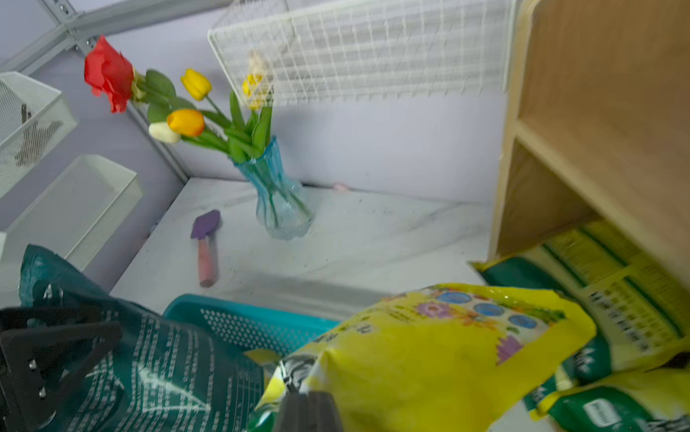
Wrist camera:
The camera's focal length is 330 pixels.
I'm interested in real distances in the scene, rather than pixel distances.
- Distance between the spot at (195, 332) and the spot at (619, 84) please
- 429 mm.
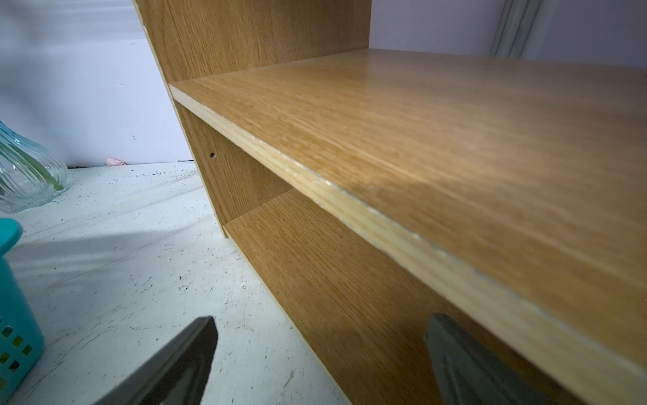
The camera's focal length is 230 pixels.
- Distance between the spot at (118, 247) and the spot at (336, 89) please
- 332 mm.
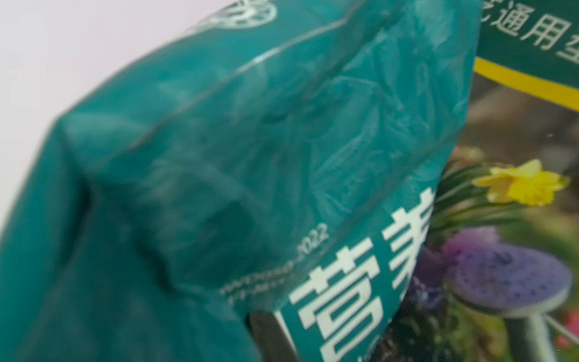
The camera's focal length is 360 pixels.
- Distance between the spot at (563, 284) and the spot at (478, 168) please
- 40 mm.
